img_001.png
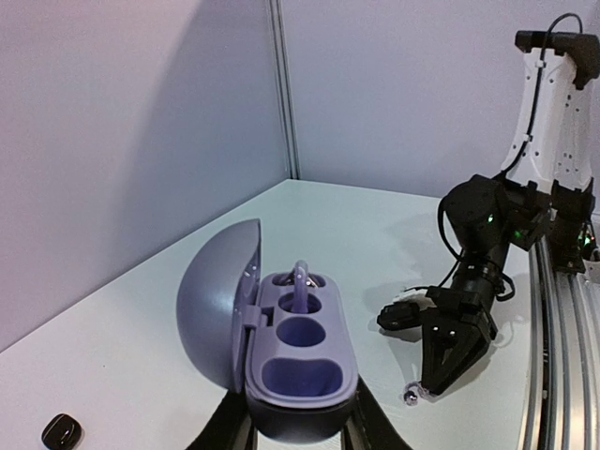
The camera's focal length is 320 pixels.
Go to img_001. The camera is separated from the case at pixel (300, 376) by 7.0 centimetres.
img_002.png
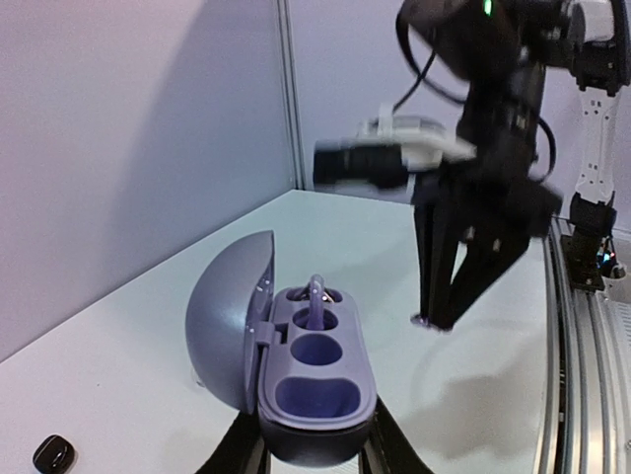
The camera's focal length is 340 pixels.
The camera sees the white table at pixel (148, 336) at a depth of 44.8 centimetres.
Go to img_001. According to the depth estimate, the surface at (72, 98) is 43.8 centimetres from the camera.
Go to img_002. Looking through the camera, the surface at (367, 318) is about 46.0 centimetres away.
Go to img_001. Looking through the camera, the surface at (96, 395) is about 31.4 centimetres away.
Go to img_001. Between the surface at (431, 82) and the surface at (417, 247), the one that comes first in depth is the surface at (417, 247).
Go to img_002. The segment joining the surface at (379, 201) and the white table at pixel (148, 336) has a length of 63.9 centimetres.
